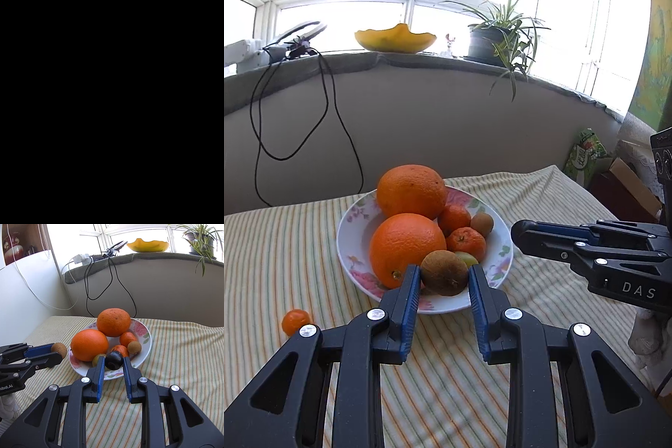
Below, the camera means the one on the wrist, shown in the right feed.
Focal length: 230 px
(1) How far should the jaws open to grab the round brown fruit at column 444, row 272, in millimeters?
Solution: 25 mm
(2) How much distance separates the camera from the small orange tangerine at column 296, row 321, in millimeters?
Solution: 140 mm
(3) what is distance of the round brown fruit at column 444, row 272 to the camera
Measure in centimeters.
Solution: 11.5 cm
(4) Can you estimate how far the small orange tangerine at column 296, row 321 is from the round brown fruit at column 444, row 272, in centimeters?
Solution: 13.5 cm
